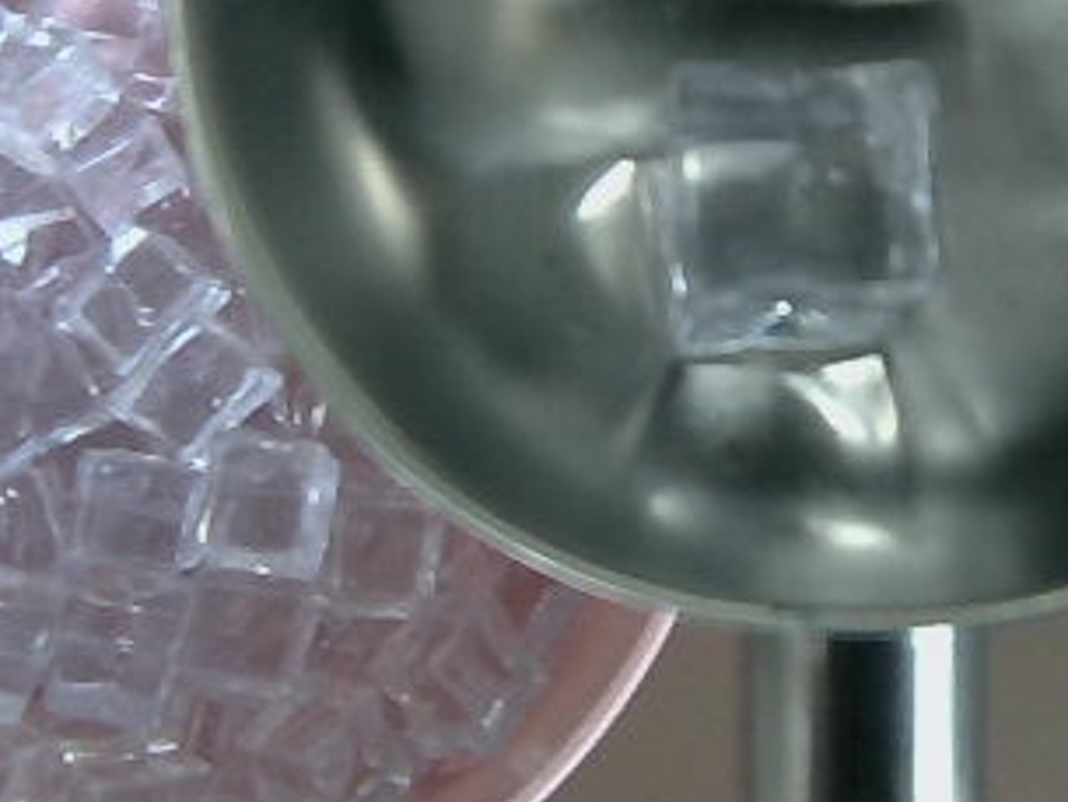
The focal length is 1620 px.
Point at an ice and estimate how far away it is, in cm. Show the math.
Pixel: (789, 201)
Endpoints: (652, 211), (933, 206)
Size in pixels = sqrt((933 - 652)^2 + (211 - 206)^2) = 281 px
Physical size: about 2.3 cm
Depth = focal length * physical size / size in pixels = 1620 * 2.3 / 281 = 13.3 cm
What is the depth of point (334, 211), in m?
0.124
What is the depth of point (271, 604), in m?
0.303
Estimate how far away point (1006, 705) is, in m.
0.353
